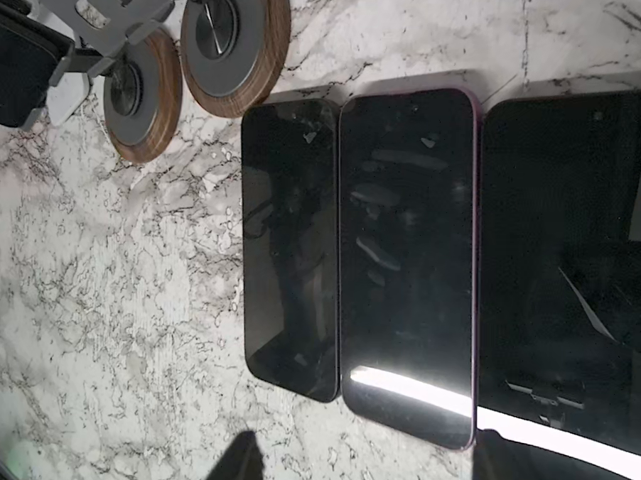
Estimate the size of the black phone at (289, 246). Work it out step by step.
Physical size ~ 14.5 cm
Opposite edges: (289, 101), (290, 390)
Size in the image = sqrt((290 - 289)**2 + (390 - 101)**2) = 289 px
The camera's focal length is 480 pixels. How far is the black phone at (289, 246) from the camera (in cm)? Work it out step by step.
Distance from the camera = focal length * physical size / size in the image = 480 * 14.5 / 289 = 24.1 cm
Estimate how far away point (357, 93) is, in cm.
23.9
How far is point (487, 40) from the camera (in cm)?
20.0
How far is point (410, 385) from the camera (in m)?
0.214
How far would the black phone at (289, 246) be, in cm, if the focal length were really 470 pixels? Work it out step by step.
Distance from the camera = focal length * physical size / size in the image = 470 * 14.5 / 289 = 23.6 cm
